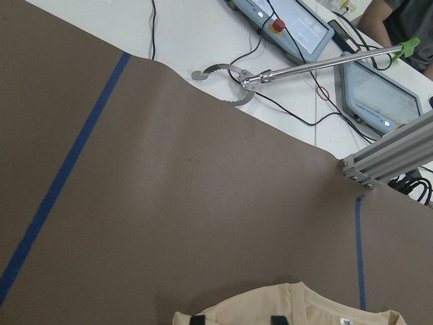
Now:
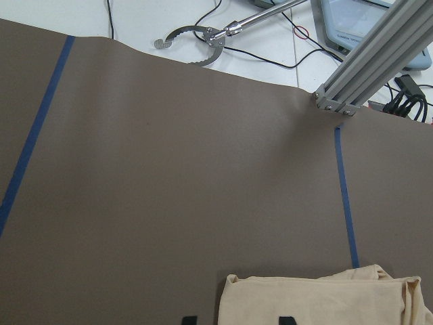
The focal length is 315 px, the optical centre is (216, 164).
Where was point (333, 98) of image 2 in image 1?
[361, 170]
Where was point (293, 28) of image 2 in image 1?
[317, 87]
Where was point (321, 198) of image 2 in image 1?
[340, 267]
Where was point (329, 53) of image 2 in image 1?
[345, 118]
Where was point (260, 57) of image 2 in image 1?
[285, 108]
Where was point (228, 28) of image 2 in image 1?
[262, 75]
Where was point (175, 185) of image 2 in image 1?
[208, 230]
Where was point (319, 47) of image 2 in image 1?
[337, 111]
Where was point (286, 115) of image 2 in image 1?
[315, 176]
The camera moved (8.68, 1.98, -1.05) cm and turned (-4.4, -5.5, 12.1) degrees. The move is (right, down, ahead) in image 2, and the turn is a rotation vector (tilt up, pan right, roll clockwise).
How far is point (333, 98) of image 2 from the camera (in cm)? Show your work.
In image 1: (361, 170)
Lens distortion: small
With the camera's turn undone = (361, 170) rotated by (4.4, 5.5, -12.1) degrees = (395, 110)
Shift in x = 395 - 333 = 62 px
Pixels from centre = 395 - 216 = 179 px
Depth = (focal length * move right - pixels from centre * move ahead) / shift = (315 * 8.68 - 179 * (-1.05)) / 62 = (2734.2 - (-187.95)) / 62 = 2922.15 / 62 = 47.1 cm
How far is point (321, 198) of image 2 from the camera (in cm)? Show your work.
In image 1: (340, 267)
Lens distortion: small
With the camera's turn undone = (340, 267) rotated by (4.4, 5.5, -12.1) degrees = (391, 213)
Shift in x = 391 - 321 = 70 px
Pixels from centre = 391 - 216 = 175 px
Depth = (focal length * move right - pixels from centre * move ahead) / shift = (315 * 8.68 - 175 * (-1.05)) / 70 = (2734.2 - (-183.75)) / 70 = 2917.95 / 70 = 41.7 cm
